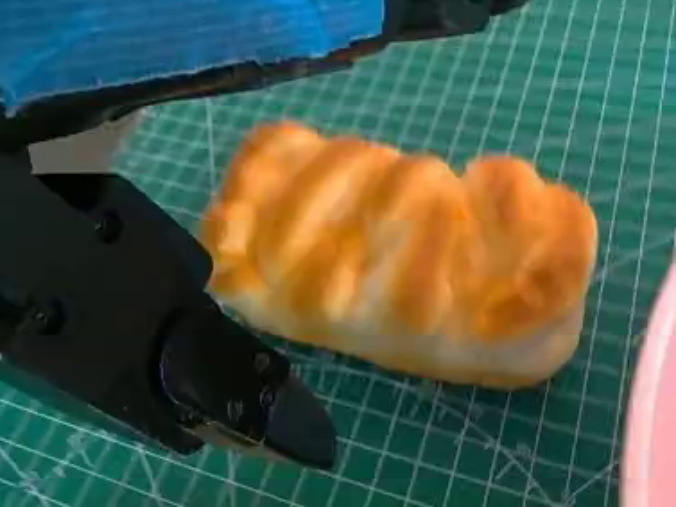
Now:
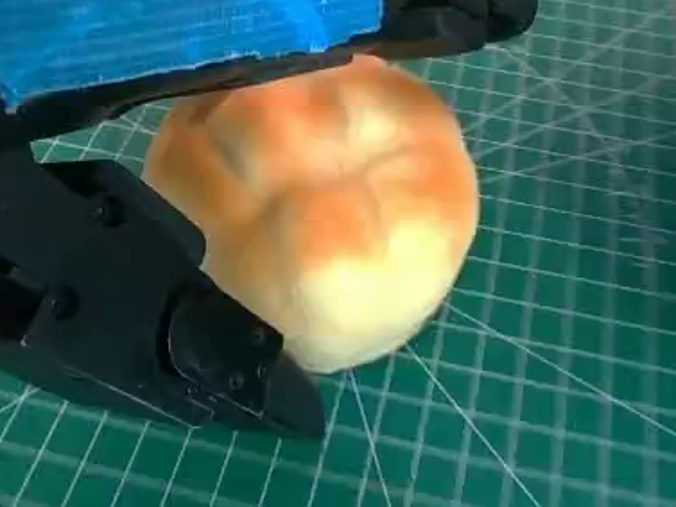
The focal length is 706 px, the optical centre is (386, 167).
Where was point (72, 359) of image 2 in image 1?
on the gripper
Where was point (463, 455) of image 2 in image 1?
out of view
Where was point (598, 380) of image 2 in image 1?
out of view
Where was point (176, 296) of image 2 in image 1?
on the gripper
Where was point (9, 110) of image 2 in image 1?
on the gripper
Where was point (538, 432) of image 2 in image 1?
out of view
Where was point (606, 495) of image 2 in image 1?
out of view
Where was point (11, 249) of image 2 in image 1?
on the gripper
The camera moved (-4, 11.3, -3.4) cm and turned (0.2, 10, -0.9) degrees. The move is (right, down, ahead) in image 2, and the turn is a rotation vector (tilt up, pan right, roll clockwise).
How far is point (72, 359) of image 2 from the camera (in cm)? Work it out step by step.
Same point in image 1: it moves with the camera, so can't triangulate
Depth by eye ≈ 7.6 cm
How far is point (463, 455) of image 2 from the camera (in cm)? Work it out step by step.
Same point in image 1: out of view, so can't triangulate
Depth by eye ≈ 14.4 cm
